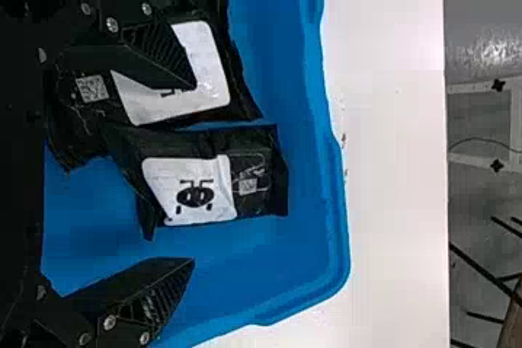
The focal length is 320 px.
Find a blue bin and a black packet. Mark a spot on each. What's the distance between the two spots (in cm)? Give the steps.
Blue bin: pixel (272, 259), depth ≈ 27.5 cm
Black packet: pixel (207, 176), depth ≈ 21.4 cm
Difference in the image plane ≈ 8.2 cm
Depth difference = 27.5 - 21.4 = 6.1 cm
Total distance = √(difference in the image plane² + depth difference²) = √(8.2² + 6.1²) = 10.2 cm
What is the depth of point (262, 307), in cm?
22.7
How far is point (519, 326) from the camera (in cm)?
120.1
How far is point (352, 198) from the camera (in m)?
0.326
